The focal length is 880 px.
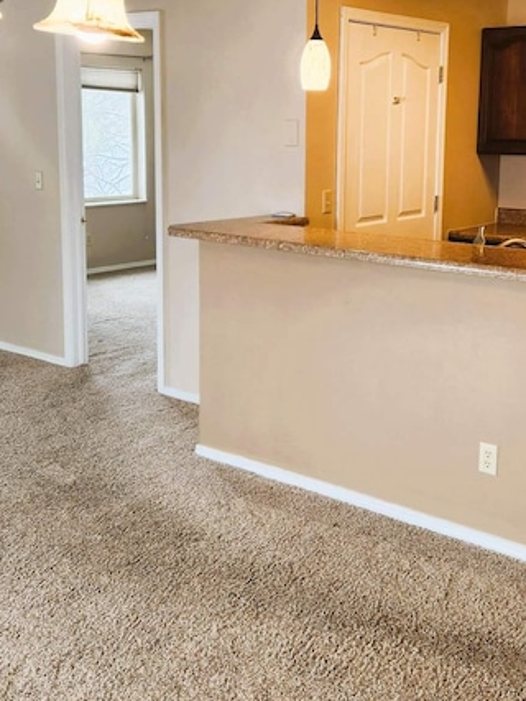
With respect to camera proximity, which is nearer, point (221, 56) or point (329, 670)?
point (329, 670)

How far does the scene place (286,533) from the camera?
11.0 feet

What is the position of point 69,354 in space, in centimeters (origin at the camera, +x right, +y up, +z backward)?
(-118, -1, -546)

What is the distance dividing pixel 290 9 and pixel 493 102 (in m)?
1.65

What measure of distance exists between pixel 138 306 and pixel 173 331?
7.91ft

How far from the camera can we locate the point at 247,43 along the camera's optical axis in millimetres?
4138

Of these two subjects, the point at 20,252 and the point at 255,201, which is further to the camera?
the point at 20,252

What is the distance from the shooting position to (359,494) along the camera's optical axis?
360 cm

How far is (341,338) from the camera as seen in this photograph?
3.49m

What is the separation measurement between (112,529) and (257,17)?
7.93 feet

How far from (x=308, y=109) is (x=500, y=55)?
5.20 ft

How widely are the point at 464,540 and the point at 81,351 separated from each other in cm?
294

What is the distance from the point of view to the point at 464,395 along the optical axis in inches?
126

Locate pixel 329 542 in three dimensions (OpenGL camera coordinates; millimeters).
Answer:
(247, -693, -3306)

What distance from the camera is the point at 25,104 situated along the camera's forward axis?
5.28 m

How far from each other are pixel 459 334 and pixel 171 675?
1.48 meters

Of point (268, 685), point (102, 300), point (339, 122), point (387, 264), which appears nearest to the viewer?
point (268, 685)

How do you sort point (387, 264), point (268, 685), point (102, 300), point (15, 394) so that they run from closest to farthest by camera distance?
point (268, 685), point (387, 264), point (15, 394), point (102, 300)

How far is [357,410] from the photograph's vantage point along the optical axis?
139 inches

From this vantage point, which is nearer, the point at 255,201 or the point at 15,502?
the point at 15,502

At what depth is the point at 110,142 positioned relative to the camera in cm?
838

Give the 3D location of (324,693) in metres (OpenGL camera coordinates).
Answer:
(0.17, -0.92, -2.49)

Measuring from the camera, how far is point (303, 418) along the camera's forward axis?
370cm
